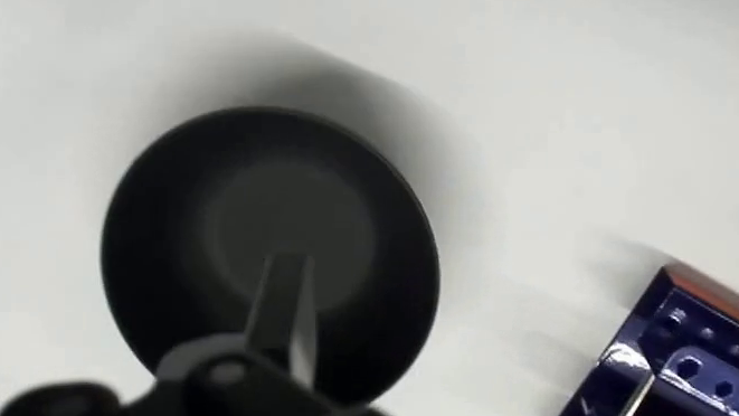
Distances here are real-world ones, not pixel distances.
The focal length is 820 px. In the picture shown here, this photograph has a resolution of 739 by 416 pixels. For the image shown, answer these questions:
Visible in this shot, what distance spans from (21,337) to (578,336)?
34.4 cm

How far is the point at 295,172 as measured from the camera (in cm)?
46.9

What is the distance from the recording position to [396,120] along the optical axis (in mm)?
469

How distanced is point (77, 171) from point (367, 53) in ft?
0.610

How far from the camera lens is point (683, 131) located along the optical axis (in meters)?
0.450

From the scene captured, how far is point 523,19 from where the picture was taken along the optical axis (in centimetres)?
45.1

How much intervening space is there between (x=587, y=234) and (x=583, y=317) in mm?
51

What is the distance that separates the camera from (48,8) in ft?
1.588

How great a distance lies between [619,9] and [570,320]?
7.05 inches

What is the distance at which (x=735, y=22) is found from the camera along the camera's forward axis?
17.19 inches

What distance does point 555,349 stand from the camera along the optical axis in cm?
48.3

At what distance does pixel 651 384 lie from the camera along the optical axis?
18.12 inches

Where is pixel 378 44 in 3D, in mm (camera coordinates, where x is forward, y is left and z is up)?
(463, -6, 91)

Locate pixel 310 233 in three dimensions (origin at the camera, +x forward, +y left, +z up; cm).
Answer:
(47.6, 3.4, -1.5)

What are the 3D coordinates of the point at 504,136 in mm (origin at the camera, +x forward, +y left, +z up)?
(463, -77, 40)

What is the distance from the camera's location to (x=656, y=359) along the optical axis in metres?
0.462

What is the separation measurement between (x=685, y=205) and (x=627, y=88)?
0.075 meters

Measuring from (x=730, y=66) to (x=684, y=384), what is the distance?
0.587 feet
